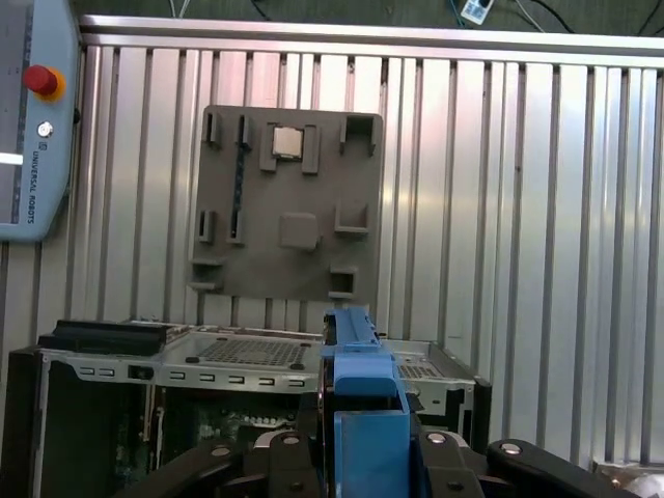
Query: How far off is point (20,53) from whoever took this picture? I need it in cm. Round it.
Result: 46 cm
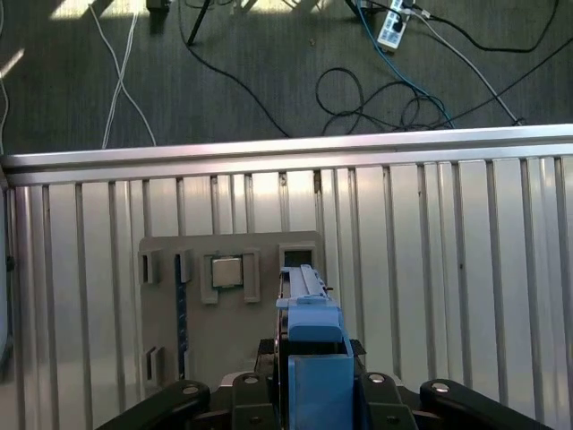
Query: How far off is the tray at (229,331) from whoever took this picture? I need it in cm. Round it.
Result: 40 cm
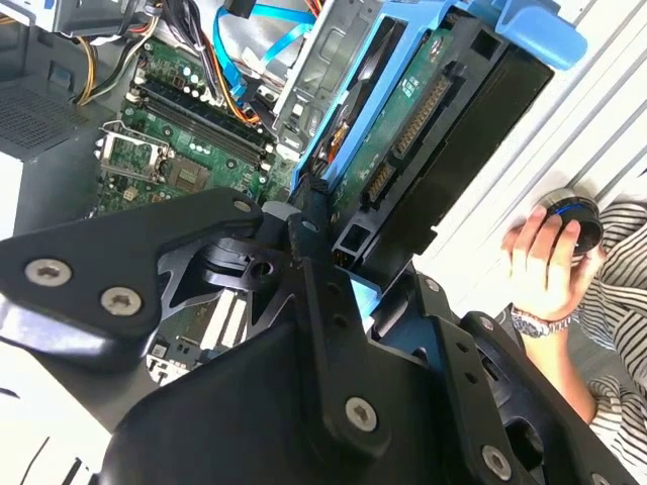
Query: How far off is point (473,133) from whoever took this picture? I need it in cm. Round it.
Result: 10 cm
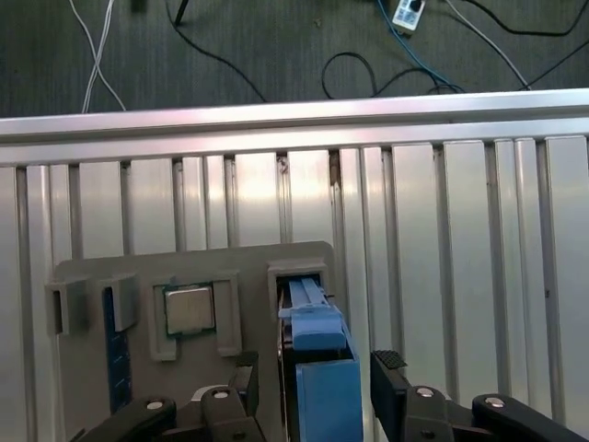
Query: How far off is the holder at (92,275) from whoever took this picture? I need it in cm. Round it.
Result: 27 cm
